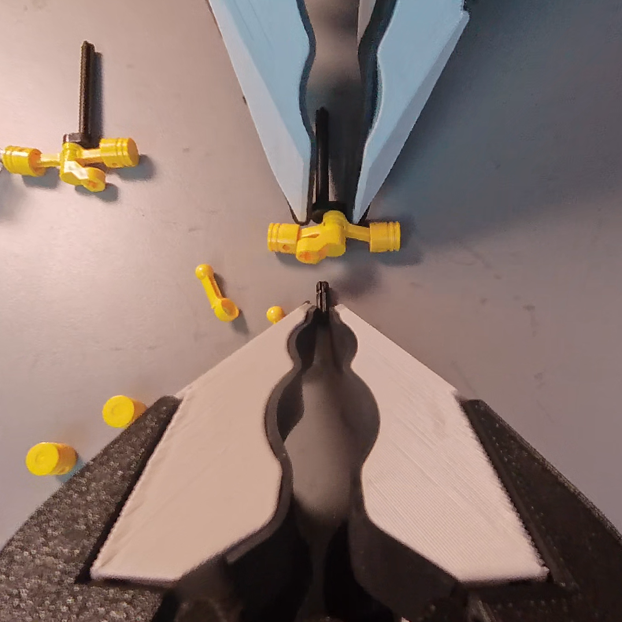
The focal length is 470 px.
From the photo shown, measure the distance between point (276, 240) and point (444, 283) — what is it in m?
0.058

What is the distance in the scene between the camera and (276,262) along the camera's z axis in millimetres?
164

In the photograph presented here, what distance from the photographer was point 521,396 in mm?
141

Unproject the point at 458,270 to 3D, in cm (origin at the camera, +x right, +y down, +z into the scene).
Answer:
(5.0, -1.3, 15.7)

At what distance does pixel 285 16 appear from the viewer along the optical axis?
4.91 inches

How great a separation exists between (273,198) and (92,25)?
0.357 ft

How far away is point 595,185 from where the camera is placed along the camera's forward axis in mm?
162

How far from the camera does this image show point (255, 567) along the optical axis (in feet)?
0.214

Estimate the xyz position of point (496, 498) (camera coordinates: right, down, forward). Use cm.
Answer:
(3.0, 3.1, 7.1)

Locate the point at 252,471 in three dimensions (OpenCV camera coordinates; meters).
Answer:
(-0.010, 0.028, 0.078)

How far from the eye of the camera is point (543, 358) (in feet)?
0.474

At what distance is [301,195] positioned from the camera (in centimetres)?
15.2

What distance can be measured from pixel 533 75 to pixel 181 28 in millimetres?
137

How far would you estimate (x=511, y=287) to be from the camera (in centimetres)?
15.3

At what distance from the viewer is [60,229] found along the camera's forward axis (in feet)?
0.574
